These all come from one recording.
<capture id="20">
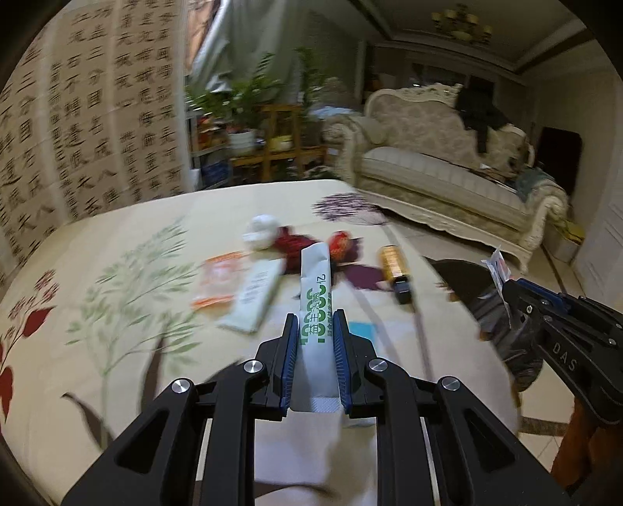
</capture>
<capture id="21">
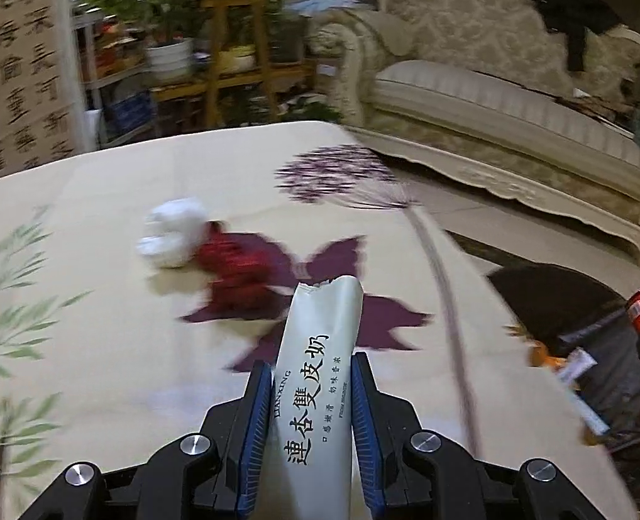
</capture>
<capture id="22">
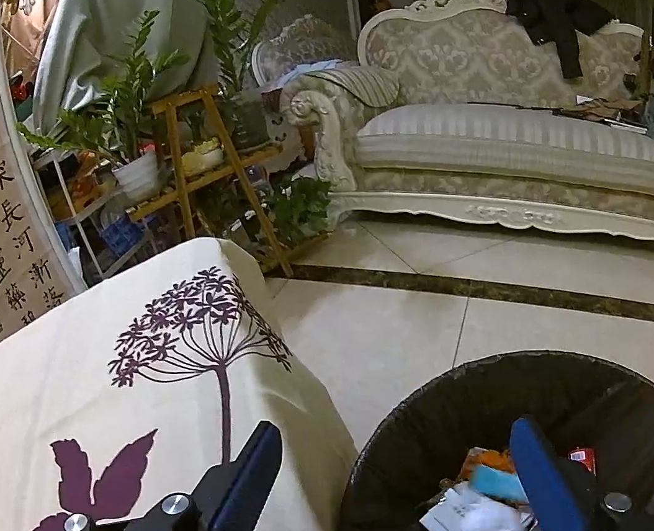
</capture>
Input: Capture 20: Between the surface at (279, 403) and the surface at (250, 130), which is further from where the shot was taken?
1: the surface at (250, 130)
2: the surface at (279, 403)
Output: 1
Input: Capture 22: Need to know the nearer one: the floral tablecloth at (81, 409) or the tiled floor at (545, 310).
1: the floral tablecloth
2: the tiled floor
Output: 1
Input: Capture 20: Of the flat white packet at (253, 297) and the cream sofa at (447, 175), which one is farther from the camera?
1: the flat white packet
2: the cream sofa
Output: 2
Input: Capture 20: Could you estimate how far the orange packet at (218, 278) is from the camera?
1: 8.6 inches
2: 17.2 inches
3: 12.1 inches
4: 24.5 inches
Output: 1
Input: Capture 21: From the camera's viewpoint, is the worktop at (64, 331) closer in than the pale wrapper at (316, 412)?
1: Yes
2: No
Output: 2
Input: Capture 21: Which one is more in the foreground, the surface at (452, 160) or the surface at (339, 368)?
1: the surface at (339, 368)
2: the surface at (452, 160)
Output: 1
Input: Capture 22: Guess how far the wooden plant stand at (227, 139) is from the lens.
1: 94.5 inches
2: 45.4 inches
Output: 2
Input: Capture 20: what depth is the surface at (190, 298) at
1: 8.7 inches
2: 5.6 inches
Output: 1
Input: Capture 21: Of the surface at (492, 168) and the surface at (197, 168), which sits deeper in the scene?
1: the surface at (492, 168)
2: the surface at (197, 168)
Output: 1
